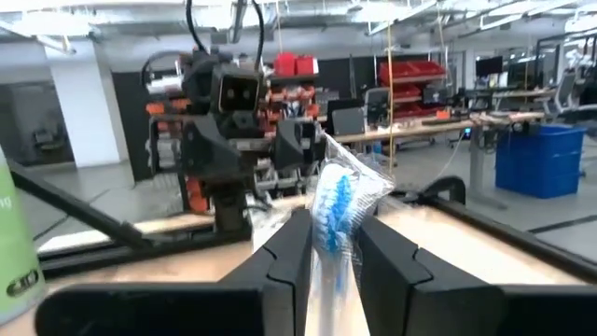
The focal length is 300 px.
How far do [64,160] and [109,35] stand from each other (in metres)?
2.128

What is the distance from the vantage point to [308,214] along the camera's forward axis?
0.100m

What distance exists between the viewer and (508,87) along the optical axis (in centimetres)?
469.8

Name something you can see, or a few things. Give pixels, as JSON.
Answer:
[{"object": "clear-wrapped blue-and-white toothbrush", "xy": [333, 210]}]

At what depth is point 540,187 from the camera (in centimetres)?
254.3

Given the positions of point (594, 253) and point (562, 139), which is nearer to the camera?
point (594, 253)

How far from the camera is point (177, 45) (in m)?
4.730

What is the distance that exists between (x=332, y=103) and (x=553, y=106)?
463.1 cm

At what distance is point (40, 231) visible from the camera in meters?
2.843

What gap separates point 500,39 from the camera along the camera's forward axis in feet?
15.886

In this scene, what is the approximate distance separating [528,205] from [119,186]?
4.705 meters

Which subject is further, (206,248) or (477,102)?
(477,102)

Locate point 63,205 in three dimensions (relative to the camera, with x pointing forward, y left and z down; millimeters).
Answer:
(421, 335, 53)

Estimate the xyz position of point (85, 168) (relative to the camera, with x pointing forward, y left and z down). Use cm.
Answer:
(518.4, 374.3, -0.3)

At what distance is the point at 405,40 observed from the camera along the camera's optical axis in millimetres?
4781

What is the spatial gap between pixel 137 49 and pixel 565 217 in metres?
5.585

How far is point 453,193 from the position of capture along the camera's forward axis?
0.583 metres

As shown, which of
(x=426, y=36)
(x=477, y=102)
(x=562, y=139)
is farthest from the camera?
(x=426, y=36)
